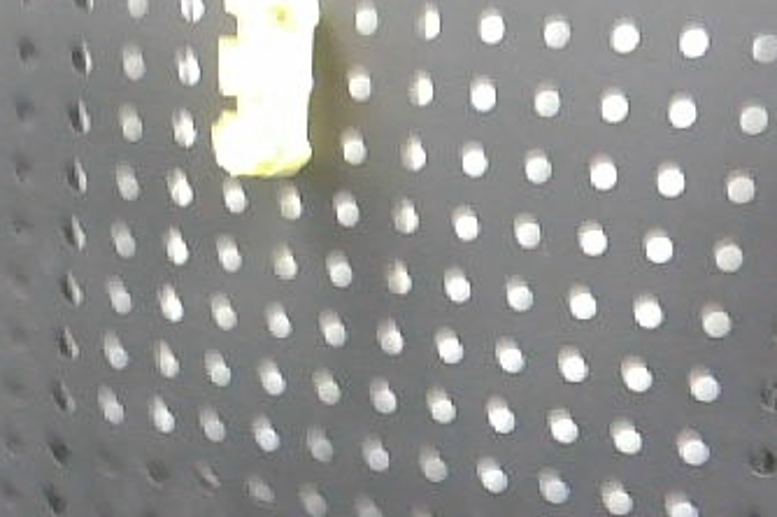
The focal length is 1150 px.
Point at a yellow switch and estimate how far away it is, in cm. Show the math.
Pixel: (261, 64)
Edges: (217, 53), (313, 60)
Size in pixels = √((313 − 217)² + (60 − 53)²) = 96 px
Physical size ≈ 2.3 cm
Depth = focal length × physical size / size in pixels = 1150 × 2.3 / 96 = 27.6 cm
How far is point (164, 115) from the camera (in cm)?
31.3
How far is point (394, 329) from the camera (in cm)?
30.5
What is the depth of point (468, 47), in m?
0.29
